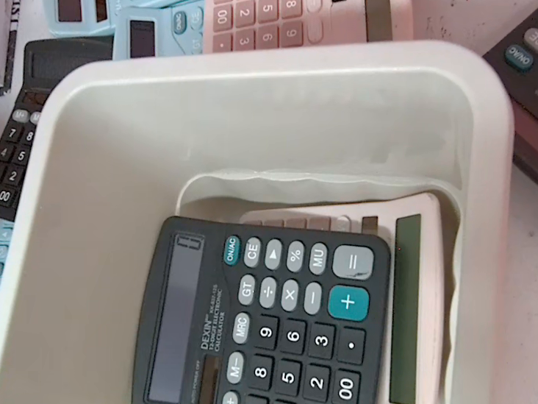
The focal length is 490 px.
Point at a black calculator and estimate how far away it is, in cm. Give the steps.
Position in the image: (260, 334)
Opposite edges: (139, 325), (381, 353)
Span in pixels = sqrt((381 - 139)**2 + (353 - 325)**2) = 244 px
Physical span ~ 14.9 cm
Depth = focal length * physical span / span in pixels = 490 * 14.9 / 244 = 29.9 cm
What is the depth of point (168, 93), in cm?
23.4
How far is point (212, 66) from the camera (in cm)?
21.6
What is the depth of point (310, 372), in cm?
27.6
